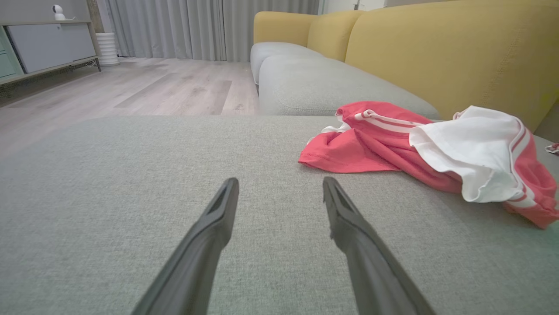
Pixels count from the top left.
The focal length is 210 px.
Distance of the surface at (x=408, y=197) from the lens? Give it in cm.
About 22.2 centimetres.
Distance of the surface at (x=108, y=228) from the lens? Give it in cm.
About 17.3 centimetres.
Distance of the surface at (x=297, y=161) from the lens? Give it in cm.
About 26.4 centimetres.
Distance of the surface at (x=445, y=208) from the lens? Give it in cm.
About 21.3 centimetres.
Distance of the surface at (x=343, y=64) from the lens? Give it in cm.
About 117.6 centimetres.
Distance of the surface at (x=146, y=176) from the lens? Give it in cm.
About 22.8 centimetres.
